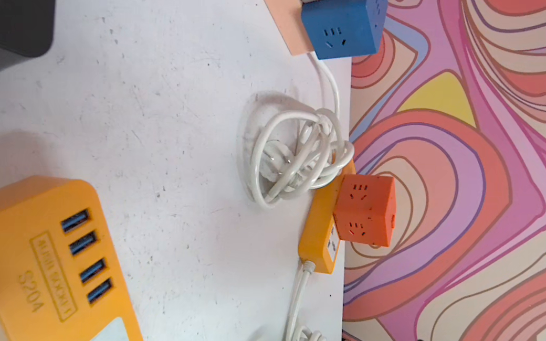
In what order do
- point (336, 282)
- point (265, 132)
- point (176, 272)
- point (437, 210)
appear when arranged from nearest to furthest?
point (176, 272)
point (265, 132)
point (336, 282)
point (437, 210)

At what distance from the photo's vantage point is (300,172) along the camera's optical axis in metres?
0.348

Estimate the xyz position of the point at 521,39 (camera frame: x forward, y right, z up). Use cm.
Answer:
(56.9, 35.8, 17.7)

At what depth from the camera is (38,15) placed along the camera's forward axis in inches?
4.66

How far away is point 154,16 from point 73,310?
0.523 feet

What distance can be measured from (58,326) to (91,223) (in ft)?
0.126

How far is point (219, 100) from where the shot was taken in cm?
27.1

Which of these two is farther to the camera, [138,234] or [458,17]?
[458,17]

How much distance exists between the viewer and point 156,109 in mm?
210

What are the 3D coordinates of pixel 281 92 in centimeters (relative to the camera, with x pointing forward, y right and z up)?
(37.0, 0.7, 7.4)

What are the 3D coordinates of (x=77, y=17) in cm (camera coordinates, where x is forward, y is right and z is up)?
(16.3, -9.5, 6.9)

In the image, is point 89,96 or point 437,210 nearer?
point 89,96

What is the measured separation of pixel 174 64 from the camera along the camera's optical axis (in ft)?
0.738

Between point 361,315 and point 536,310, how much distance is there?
0.245 m

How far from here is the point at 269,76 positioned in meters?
0.345

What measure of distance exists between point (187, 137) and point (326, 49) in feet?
0.611

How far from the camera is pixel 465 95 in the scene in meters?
0.595

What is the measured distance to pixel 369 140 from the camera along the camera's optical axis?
0.656m

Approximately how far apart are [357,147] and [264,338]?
411mm

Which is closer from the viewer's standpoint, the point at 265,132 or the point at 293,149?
the point at 265,132

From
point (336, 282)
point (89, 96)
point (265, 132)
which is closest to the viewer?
point (89, 96)

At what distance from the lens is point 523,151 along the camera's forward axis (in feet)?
1.826

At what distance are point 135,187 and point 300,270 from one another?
0.274m
